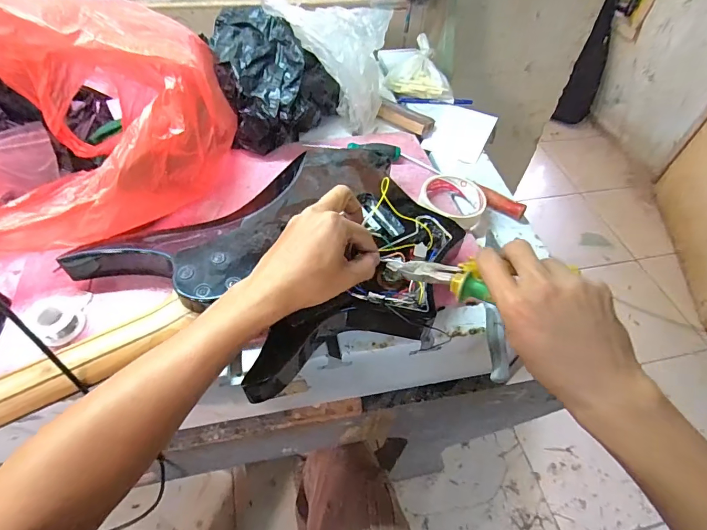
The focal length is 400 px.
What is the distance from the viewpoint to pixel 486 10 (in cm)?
104.8

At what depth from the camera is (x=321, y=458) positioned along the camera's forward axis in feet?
2.15

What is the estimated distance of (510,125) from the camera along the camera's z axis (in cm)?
132.2

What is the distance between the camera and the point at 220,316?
1.049 feet

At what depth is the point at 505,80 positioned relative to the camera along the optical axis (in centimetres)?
120.7

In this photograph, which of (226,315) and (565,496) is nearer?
(226,315)

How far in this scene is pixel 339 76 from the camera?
56.5cm

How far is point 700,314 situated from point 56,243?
71.31 inches

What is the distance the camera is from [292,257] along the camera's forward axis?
34.4 cm

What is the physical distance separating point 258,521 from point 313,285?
946 mm

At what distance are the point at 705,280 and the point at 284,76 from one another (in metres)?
1.60

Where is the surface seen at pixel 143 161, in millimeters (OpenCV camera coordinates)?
(-224, -110, 425)

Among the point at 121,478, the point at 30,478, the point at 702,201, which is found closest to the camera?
the point at 30,478

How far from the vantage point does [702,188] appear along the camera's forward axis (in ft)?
4.78

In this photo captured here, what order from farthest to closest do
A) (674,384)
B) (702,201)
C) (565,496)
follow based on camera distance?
(702,201), (674,384), (565,496)

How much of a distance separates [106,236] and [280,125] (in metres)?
0.28

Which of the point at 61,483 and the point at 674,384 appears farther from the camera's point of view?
the point at 674,384

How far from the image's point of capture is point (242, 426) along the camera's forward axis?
0.53 metres

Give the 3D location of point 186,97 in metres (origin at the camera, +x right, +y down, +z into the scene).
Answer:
(-0.180, -0.180, 0.428)

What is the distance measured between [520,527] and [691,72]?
1788 millimetres

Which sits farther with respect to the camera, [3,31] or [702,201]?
[702,201]

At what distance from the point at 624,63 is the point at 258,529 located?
232.7 cm

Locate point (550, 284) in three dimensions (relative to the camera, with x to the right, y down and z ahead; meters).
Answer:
(0.149, 0.015, 0.301)
